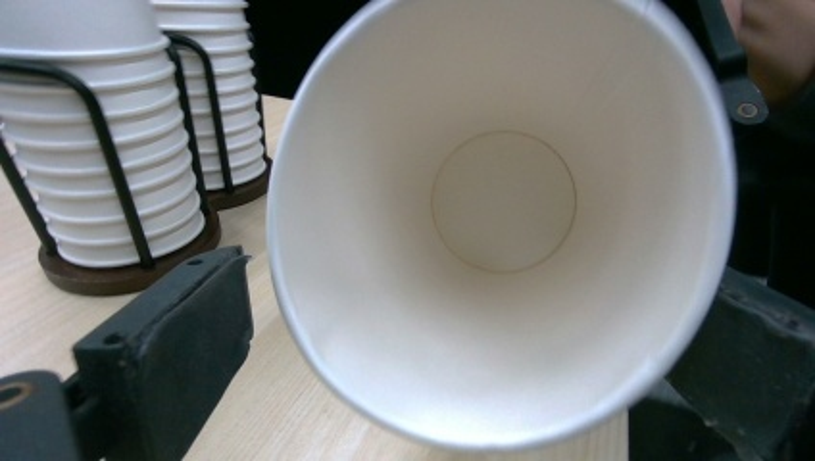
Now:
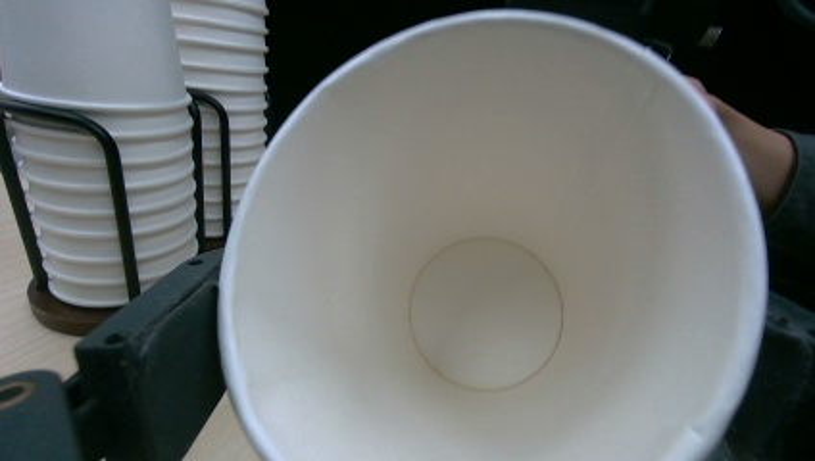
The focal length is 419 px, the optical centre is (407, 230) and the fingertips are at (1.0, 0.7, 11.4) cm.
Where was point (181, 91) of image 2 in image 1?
[155, 32]
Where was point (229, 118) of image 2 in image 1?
[213, 60]
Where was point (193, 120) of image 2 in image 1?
[174, 65]
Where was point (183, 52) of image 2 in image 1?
out of view
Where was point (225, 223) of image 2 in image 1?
[225, 175]
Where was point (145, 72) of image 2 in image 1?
[112, 13]
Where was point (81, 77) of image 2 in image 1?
[44, 23]
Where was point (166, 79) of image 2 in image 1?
[136, 20]
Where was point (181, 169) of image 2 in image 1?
[169, 119]
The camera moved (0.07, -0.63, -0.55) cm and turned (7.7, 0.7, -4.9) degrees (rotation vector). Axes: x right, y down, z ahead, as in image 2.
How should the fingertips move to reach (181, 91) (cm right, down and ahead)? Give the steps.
Match in image 1: (155, 32)
Lens distortion: small
With the camera's turn undone = (155, 32) rotated by (-7.7, -0.7, 4.9) degrees = (177, 76)
Shift in y = 76 - 91 = -15 px
Pixels from centre = 76 - 230 = -154 px
Depth = (focal length * move down - pixels from centre * move ahead) / shift = (419 * (-0.63) - (-154) * (-0.55)) / (-15) = (-263.97 - 84.7) / (-15) = -348.67 / (-15) = 23.2 cm
Right of the camera ~ -12.6 cm
Down from the camera ~ -7.9 cm
Offset = (right, down, depth) - fingertips = (-12.6, -7.9, 23.2) - (1.0, 0.7, 11.4) = (-13.6, -8.6, 11.8) cm
Between the fingers? no
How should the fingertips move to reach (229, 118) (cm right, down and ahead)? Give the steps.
Match in image 1: (213, 60)
Lens distortion: small
With the camera's turn undone = (213, 60) rotated by (-7.7, -0.7, 4.9) degrees = (228, 107)
Shift in y = 107 - 118 = -11 px
Pixels from centre = 107 - 230 = -123 px
Depth = (focal length * move down - pixels from centre * move ahead) / shift = (419 * (-0.63) - (-123) * (-0.55)) / (-11) = (-263.97 - 67.65) / (-11) = -331.62 / (-11) = 30.1 cm
Right of the camera = (x - centre x) * depth / focal length = (229 - 407) * 30.1 / 419 = -12.8 cm
Down from the camera = (y - centre y) * depth / focal length = (118 - 230) * 30.1 / 419 = -8.0 cm
Offset = (right, down, depth) - fingertips = (-12.8, -8.0, 30.1) - (1.0, 0.7, 11.4) = (-13.8, -8.7, 18.7) cm
Between the fingers? no
